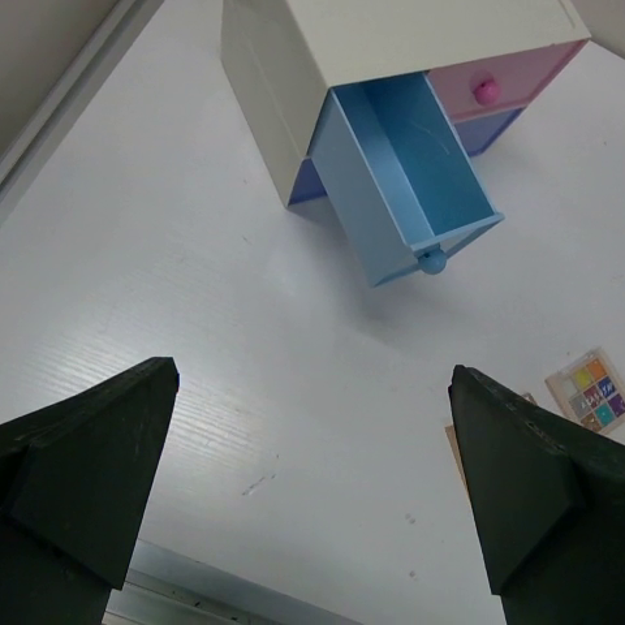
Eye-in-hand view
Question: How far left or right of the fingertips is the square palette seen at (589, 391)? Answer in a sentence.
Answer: To be in line with the square palette seen at (589, 391), the fingertips should slide 0.248 m right.

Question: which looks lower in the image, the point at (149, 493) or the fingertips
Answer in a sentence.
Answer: The point at (149, 493) is lower in the image.

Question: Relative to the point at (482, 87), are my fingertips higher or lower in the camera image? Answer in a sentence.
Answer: In the camera image, the fingertips appear lower than the point at (482, 87).

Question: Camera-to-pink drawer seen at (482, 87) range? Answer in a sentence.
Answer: From the lens, the pink drawer is about 0.386 m away.

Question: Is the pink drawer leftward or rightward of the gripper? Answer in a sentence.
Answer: The pink drawer is positioned to the gripper's right.

